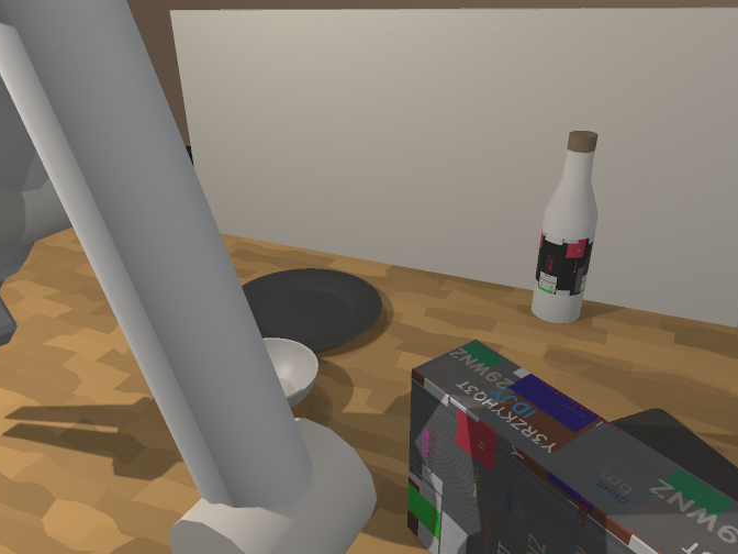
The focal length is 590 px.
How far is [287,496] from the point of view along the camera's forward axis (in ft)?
0.975

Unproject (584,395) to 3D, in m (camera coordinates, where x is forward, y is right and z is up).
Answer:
(0.627, 0.226, -0.124)

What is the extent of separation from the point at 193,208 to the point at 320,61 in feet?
3.149

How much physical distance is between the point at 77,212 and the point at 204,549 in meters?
0.177

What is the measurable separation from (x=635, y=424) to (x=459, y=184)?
65.2 cm

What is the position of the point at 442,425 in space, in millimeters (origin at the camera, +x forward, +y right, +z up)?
(395, 49, -99)

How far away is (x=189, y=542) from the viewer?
300mm

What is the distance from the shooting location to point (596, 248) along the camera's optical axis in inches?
42.79

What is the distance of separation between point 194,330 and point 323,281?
0.568 meters

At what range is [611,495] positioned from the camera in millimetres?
309

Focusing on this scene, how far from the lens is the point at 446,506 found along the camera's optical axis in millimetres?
421

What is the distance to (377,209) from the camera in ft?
4.050

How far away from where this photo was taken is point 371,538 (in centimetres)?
47.1

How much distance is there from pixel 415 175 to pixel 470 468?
0.848 meters

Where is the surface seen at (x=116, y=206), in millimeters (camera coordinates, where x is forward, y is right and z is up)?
(245, -107, 30)

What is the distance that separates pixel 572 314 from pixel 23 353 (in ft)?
2.231

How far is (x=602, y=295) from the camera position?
3.678 ft

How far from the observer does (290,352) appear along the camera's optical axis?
25.70 inches
